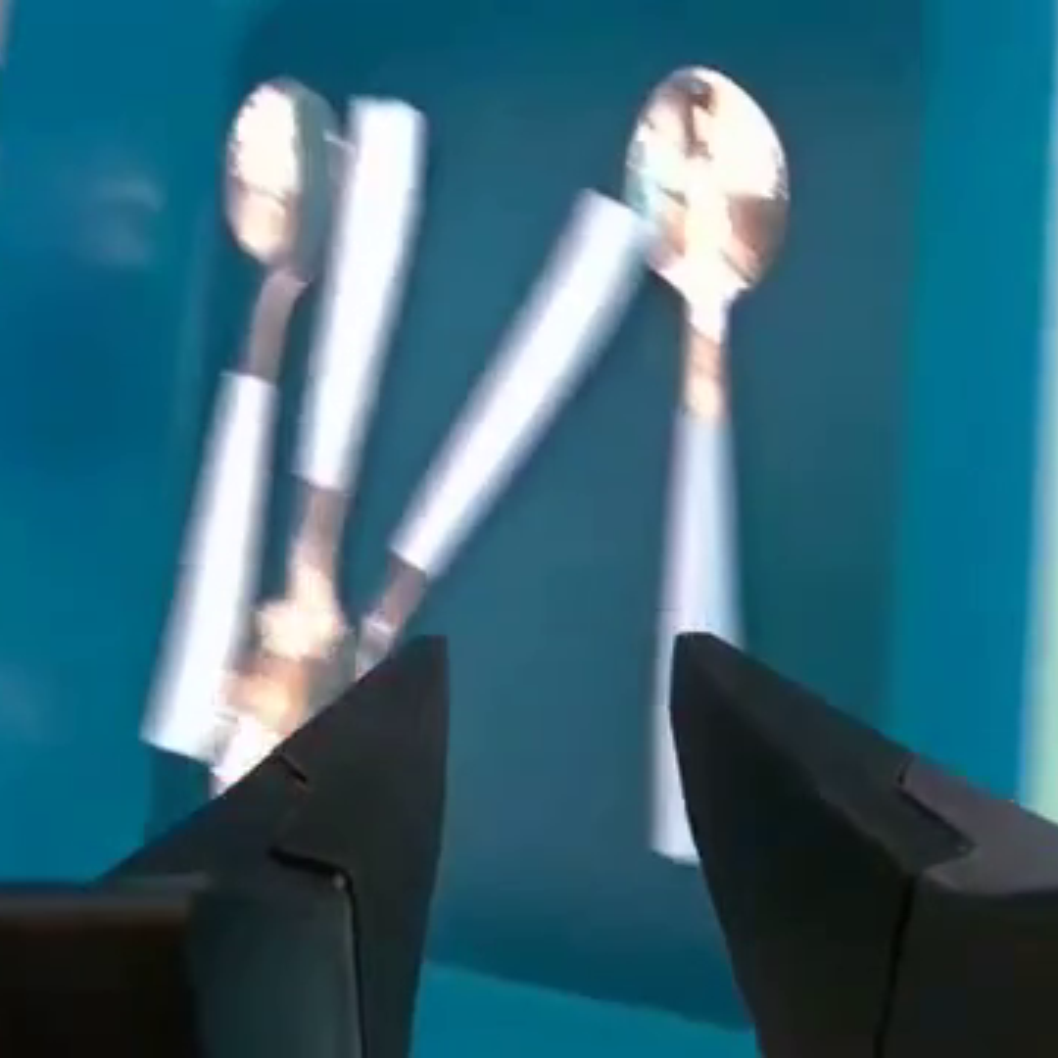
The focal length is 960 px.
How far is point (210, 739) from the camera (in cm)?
23.1
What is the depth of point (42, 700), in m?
0.198
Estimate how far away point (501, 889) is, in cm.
21.9
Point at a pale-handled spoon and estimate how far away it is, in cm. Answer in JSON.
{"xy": [277, 174], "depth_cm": 22.5}
